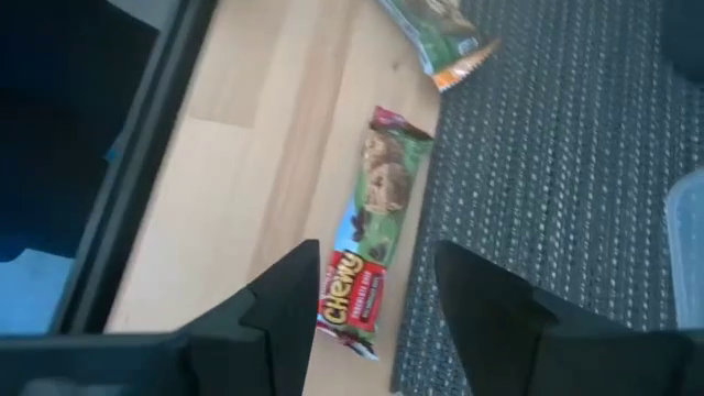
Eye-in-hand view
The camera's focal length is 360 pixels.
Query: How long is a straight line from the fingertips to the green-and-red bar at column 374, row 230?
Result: about 61 millimetres
